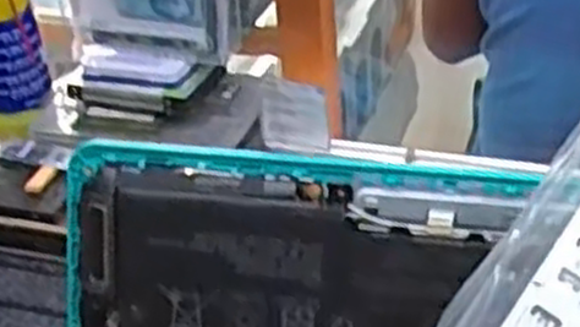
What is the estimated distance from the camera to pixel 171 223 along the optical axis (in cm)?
34.5

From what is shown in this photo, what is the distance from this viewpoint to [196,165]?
347 millimetres

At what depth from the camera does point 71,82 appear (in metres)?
0.715

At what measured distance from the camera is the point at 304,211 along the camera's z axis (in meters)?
0.333

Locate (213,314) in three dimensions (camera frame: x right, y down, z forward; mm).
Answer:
(-27, 54, 348)

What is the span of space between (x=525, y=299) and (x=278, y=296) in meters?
0.141

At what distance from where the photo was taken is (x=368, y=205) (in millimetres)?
331

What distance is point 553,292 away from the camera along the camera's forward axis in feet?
0.697

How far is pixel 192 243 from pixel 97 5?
1.334 feet

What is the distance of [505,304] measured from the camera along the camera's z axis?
0.711 feet

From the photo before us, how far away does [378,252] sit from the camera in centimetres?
32.6

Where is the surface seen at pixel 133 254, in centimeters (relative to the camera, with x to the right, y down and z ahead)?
(-5.7, 3.3, 35.2)

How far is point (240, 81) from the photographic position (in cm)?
71.6

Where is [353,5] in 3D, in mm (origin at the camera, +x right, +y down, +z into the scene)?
(69, -173, 1050)

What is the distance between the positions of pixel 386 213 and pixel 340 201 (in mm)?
16
